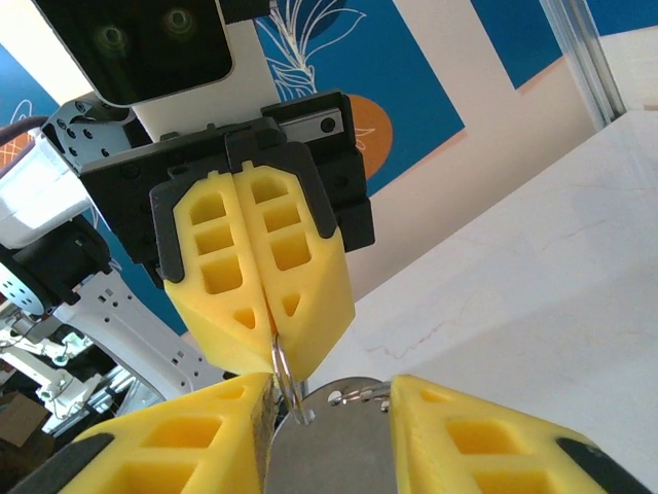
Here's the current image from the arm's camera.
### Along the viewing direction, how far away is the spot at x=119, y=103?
0.124m

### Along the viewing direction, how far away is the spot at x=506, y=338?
0.474m

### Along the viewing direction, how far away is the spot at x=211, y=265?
0.111m

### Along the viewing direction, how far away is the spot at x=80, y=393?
1.236m

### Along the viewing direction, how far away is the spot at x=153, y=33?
0.113m

